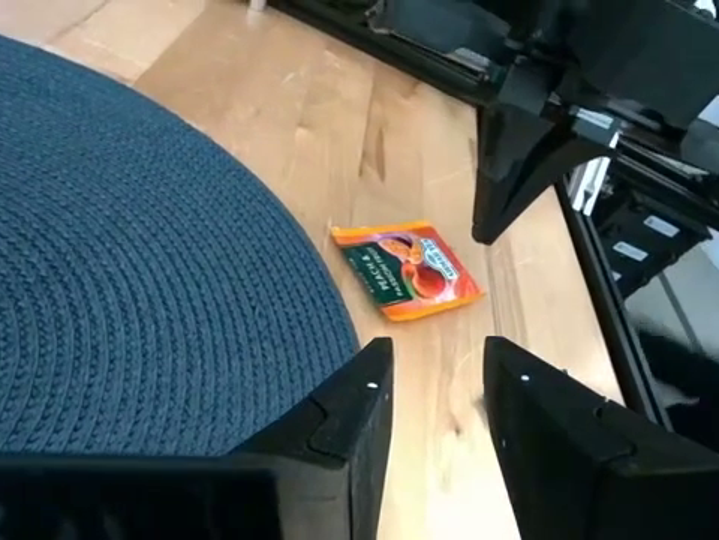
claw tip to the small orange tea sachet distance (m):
0.160
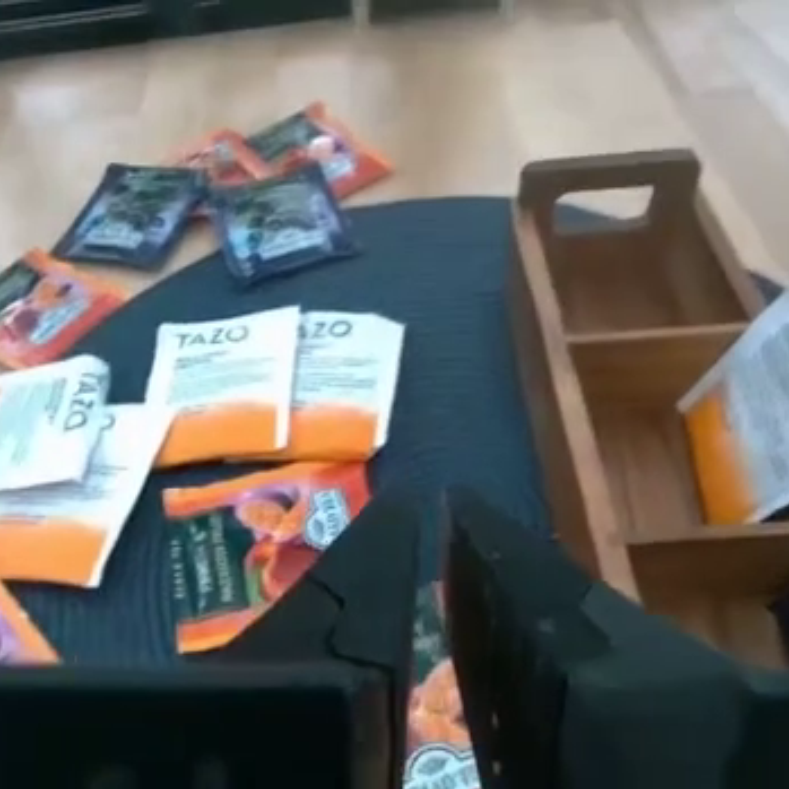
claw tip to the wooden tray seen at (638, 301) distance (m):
0.244
